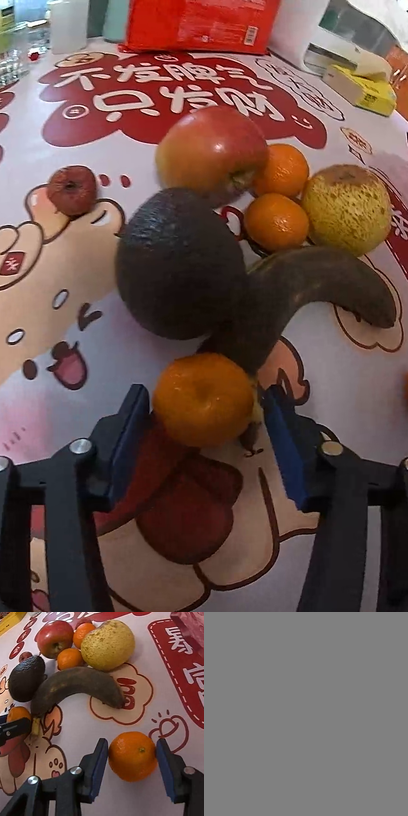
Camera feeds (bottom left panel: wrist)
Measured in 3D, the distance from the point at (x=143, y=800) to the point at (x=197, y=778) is 8.3 centimetres.
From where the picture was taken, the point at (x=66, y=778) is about 7.6 centimetres away.
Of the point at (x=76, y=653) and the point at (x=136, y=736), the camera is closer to the point at (x=136, y=736).
